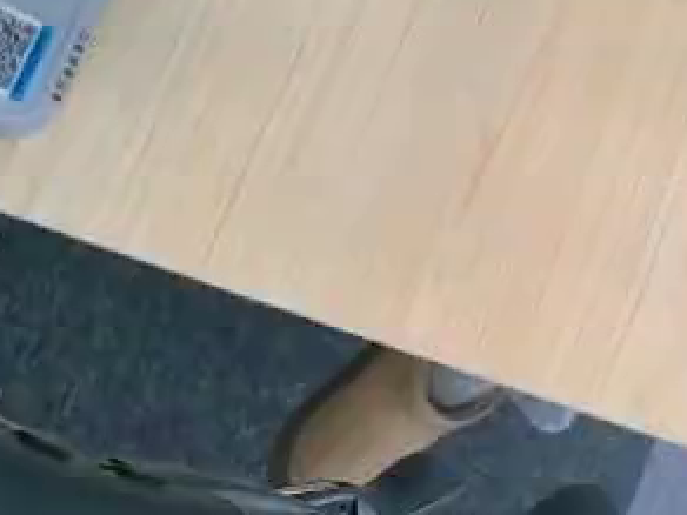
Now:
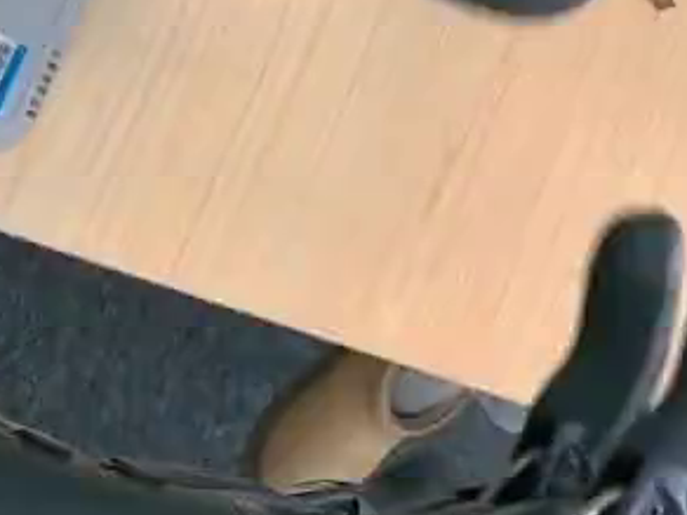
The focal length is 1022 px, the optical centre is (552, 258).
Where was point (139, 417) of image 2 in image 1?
[172, 415]
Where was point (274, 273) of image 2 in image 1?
[306, 271]
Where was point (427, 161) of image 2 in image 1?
[463, 155]
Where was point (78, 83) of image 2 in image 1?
[105, 72]
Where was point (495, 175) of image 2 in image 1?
[533, 170]
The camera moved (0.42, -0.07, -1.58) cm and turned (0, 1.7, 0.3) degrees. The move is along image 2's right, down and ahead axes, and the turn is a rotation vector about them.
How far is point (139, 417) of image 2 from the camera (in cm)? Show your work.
Match in image 1: (172, 415)
Lens distortion: small
With the camera's turn undone = (172, 415) rotated by (0, -1.7, -0.3) degrees = (138, 419)
Disparity in y = 419 - 417 = 2 px, too small to triangulate
Depth ≈ 117.9 cm
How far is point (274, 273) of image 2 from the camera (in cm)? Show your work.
Match in image 1: (306, 271)
Lens distortion: small
With the camera's turn undone = (306, 271) rotated by (0, -1.7, -0.3) degrees = (274, 272)
Disparity in y = 272 - 273 = -1 px, too small to triangulate
Depth ≈ 39.2 cm
